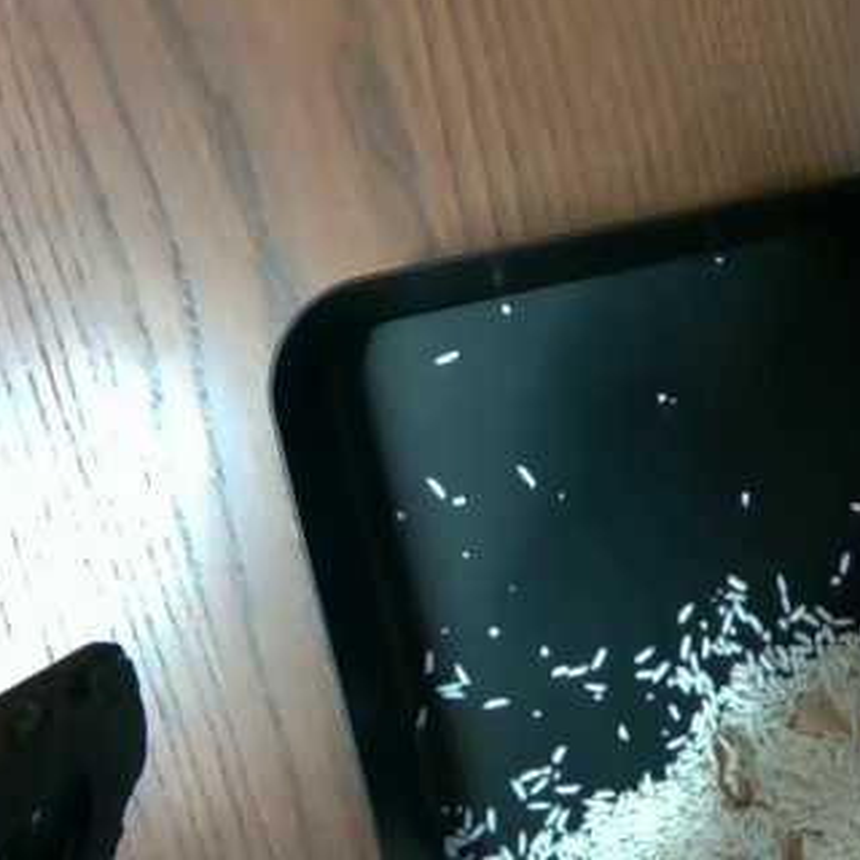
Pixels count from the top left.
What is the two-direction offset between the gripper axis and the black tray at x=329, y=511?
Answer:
The gripper should go 0.046 metres left and 0.055 metres down.
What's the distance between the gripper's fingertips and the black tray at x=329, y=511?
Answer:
The gap is 0.132 metres.
